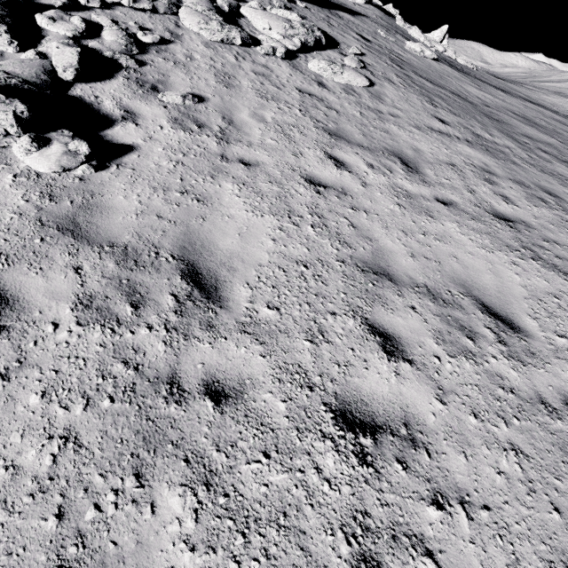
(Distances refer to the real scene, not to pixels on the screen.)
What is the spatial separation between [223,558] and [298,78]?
1016cm

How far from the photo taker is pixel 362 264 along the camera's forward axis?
13.7 ft

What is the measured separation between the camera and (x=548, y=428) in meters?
3.10

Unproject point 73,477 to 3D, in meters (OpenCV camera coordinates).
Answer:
(-1.57, 1.45, 2.12)

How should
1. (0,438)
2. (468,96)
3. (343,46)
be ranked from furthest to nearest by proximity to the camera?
(468,96) → (343,46) → (0,438)

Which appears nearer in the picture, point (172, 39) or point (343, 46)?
point (172, 39)

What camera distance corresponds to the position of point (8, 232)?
326cm

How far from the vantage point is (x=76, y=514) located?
2010mm

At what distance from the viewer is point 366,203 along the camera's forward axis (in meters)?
5.30

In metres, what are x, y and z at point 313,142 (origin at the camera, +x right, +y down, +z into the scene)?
(0.66, -3.12, 6.27)

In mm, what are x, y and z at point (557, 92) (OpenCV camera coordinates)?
(31121, -21739, 32281)

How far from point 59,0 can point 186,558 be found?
10.9 metres

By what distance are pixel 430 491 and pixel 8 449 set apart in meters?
3.43

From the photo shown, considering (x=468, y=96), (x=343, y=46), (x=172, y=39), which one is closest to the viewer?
(x=172, y=39)

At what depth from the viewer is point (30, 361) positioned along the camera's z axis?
252cm

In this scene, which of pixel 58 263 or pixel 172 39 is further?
pixel 172 39

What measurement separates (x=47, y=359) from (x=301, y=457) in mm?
2432

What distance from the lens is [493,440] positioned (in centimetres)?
289

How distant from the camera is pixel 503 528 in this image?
242cm

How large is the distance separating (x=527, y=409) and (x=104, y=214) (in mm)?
5656

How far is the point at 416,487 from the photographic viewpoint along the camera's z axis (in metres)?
2.49

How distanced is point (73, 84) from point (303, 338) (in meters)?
6.44

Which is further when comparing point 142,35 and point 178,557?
point 142,35
